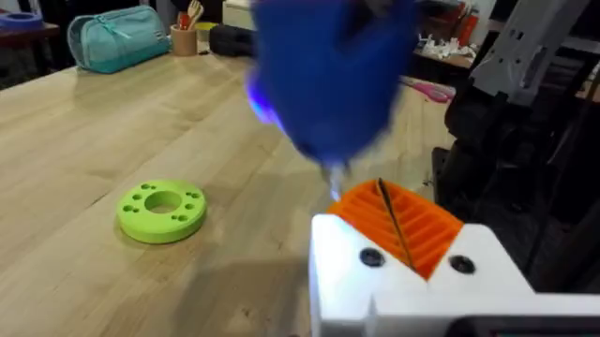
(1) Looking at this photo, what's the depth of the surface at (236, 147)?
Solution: That's 0.522 m.
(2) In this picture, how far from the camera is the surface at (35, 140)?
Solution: Roughly 0.466 m from the viewpoint.
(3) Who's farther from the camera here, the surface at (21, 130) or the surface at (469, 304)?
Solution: The surface at (21, 130) is farther.
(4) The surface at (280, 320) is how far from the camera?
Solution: It's roughly 0.302 m from the lens.
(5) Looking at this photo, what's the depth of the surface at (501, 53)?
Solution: Close to 0.395 m.
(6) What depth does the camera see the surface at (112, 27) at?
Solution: I'd say 0.671 m.
